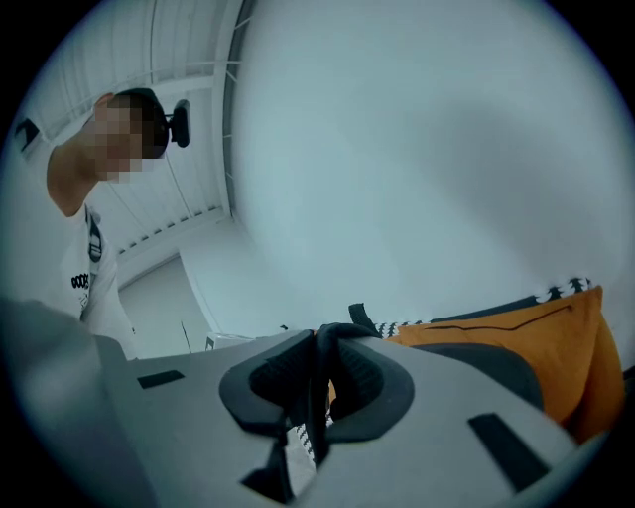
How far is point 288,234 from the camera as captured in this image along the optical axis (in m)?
1.155

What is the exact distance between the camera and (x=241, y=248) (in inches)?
89.97

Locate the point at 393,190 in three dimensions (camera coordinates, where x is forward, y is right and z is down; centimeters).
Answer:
(43.2, 24.3, -20.0)

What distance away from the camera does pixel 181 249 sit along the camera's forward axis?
75.80 inches

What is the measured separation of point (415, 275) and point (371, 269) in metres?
0.194

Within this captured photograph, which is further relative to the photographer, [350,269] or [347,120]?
[350,269]

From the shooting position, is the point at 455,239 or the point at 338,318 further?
the point at 338,318

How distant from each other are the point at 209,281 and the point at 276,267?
1.149 m

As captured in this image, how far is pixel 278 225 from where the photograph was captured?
1.229 meters

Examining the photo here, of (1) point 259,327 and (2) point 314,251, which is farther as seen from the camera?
(1) point 259,327

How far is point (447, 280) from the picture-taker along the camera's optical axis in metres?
0.390

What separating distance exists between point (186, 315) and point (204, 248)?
3.601 feet

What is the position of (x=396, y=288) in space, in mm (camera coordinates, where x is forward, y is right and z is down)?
(570, 325, 146)

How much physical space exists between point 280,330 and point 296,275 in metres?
1.170

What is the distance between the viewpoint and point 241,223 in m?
2.315

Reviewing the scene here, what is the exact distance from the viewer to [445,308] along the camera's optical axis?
1.371 ft

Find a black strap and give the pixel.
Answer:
[317, 393]

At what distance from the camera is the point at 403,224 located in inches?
17.85
